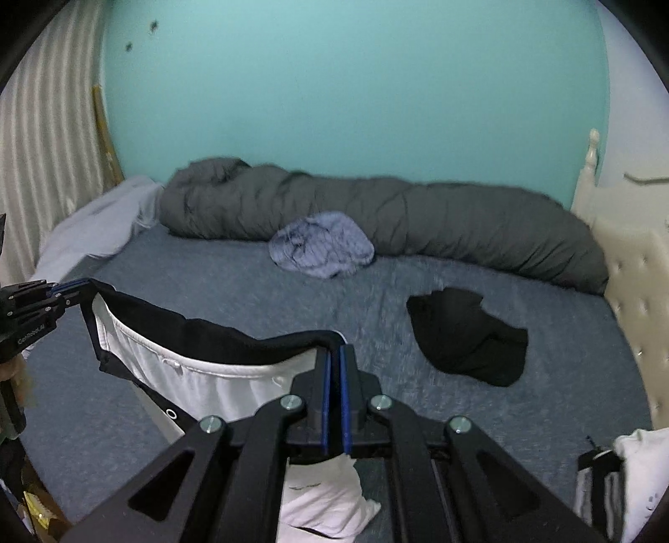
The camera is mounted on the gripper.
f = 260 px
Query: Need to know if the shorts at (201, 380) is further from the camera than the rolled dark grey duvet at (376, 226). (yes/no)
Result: no
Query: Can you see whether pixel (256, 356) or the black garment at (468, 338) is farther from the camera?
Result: The black garment at (468, 338) is deeper.
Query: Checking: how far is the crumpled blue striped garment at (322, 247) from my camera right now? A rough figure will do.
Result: Depth: 74 cm.
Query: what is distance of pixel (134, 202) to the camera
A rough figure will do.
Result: 97 cm.
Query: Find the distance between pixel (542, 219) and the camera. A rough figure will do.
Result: Somewhere near 62 cm.
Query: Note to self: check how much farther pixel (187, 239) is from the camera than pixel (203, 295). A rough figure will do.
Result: It's 23 cm deeper.
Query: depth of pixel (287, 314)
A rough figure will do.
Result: The depth is 61 cm.
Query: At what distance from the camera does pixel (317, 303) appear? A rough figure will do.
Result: Roughly 63 cm.
